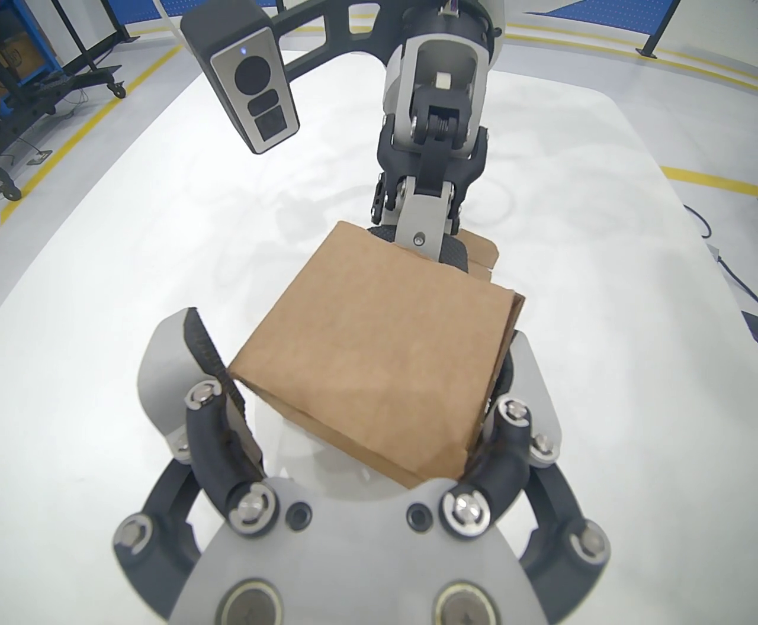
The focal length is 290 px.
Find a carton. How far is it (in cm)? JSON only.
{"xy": [385, 308], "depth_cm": 10.5}
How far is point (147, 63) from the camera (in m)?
1.973
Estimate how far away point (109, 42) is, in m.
2.154
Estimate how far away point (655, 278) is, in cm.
21.9
